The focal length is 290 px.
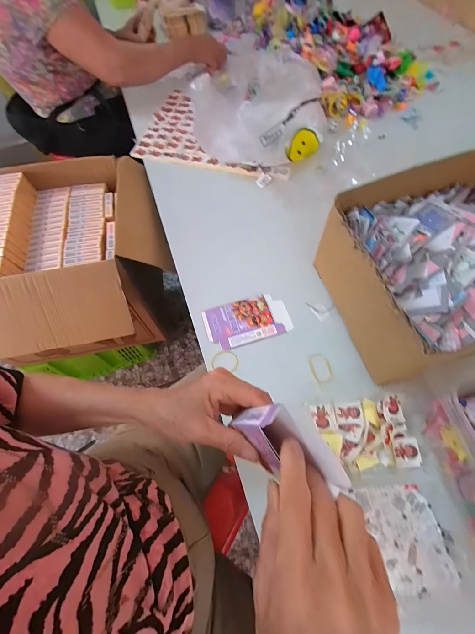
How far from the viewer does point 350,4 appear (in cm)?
82.1

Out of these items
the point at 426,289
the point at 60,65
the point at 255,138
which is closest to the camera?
the point at 426,289

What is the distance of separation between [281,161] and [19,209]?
684 mm

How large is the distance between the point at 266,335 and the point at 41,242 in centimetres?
62.3

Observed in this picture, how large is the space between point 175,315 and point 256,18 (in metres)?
1.127

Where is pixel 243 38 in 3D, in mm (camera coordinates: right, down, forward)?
(19, -914, 941)

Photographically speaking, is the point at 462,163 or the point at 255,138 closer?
the point at 462,163

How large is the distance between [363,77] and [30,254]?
101.9 cm

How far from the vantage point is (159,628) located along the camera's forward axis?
269 millimetres

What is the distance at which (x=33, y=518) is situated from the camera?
8.50 inches

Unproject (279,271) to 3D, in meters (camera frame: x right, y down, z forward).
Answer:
(0.120, -0.129, 0.823)

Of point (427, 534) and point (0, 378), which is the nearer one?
point (0, 378)

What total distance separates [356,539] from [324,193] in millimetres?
652

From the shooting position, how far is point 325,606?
14.0cm

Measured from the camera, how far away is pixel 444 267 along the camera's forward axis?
0.428m

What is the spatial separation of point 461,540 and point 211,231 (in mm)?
764

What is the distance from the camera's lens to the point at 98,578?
9.84 inches

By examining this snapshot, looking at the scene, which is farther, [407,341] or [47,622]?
[407,341]

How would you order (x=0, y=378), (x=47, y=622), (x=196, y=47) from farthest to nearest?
(x=196, y=47) > (x=0, y=378) > (x=47, y=622)

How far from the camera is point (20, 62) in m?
0.707

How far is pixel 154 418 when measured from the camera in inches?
10.60

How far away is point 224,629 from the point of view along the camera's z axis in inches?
15.74

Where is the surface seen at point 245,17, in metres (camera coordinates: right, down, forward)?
(0.030, -1.046, 1.002)
